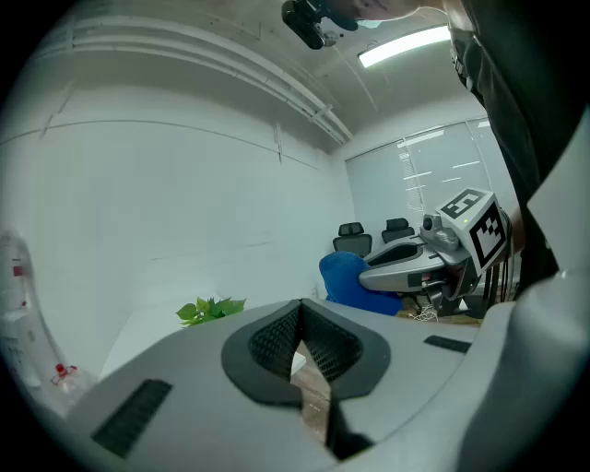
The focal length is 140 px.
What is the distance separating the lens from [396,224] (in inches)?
67.99

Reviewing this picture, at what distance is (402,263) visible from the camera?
13.8 centimetres

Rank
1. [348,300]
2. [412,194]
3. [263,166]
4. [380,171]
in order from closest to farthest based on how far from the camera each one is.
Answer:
[348,300], [263,166], [412,194], [380,171]

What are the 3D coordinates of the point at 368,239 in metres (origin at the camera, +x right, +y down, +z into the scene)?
(0.918, 0.044, 1.706)

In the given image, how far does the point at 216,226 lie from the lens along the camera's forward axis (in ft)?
3.284

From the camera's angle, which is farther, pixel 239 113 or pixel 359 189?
pixel 359 189

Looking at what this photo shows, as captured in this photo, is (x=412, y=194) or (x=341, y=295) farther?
(x=412, y=194)

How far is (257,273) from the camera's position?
120.8cm

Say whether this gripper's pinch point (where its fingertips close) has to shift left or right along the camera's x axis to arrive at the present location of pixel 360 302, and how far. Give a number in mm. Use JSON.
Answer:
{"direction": "right", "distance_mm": 71}

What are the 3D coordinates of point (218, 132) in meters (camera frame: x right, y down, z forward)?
(-0.749, -0.984, 1.033)

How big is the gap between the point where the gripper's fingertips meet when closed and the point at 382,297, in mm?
111

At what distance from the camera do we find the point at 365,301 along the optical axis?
154 mm

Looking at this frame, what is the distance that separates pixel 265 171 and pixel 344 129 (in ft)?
5.173

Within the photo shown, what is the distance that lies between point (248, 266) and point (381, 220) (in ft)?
6.577

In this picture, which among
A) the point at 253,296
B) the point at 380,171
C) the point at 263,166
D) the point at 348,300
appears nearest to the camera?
the point at 348,300

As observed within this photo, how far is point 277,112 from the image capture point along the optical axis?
1.622 metres

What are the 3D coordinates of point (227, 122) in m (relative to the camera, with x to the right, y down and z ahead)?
(-0.721, -1.161, 1.092)

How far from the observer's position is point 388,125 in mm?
1662

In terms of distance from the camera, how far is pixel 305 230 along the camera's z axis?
1720mm

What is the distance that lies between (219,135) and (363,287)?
5.173 feet

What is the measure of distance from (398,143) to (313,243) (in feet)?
6.732

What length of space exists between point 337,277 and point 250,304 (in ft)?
3.882

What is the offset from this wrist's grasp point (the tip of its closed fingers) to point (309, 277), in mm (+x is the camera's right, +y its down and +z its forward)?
(131, 456, 1563)

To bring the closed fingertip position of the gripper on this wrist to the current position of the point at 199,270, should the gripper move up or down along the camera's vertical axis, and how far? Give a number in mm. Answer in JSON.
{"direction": "down", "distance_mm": 201}

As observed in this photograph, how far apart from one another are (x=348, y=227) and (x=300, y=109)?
5.563ft

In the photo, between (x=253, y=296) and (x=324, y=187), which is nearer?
(x=253, y=296)

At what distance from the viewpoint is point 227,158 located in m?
1.096
